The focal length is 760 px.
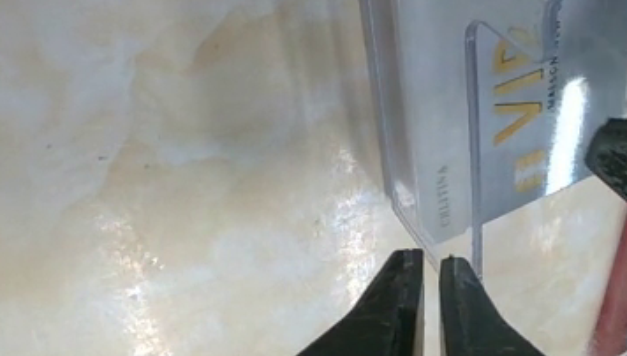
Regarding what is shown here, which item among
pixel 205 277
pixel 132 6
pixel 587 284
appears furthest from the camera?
pixel 587 284

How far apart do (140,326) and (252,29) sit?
0.075m

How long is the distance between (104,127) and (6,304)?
44 mm

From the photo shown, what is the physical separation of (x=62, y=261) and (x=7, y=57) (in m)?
0.046

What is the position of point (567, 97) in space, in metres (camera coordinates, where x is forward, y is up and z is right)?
(0.165, 0.018, 0.057)

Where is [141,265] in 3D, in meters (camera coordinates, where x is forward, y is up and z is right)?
(0.169, -0.019, -0.036)

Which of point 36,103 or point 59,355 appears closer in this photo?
point 36,103

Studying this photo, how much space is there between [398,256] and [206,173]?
45 mm

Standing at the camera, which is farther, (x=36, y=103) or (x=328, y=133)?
(x=328, y=133)

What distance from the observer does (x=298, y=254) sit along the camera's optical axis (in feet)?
0.607

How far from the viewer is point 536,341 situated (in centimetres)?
25.5

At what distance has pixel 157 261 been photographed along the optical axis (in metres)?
0.170

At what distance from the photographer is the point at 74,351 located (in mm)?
176

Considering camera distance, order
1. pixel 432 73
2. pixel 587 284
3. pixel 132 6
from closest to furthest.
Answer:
pixel 132 6 → pixel 432 73 → pixel 587 284

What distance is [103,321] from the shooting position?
17.4 cm

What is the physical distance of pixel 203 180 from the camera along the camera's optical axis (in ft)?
0.531

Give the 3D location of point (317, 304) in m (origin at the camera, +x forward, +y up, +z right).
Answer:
(0.198, -0.032, 0.002)

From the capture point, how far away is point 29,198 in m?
0.149

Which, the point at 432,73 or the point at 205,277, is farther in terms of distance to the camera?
the point at 205,277

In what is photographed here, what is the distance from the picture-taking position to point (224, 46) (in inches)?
5.74

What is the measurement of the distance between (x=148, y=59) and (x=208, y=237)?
0.150 feet

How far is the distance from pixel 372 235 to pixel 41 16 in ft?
0.306

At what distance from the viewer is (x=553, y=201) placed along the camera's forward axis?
212mm
